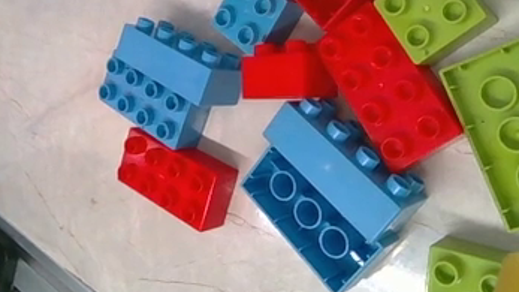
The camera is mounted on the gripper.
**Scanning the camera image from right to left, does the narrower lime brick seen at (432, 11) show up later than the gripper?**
No.

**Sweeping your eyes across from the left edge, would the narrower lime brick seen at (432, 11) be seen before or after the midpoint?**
After.

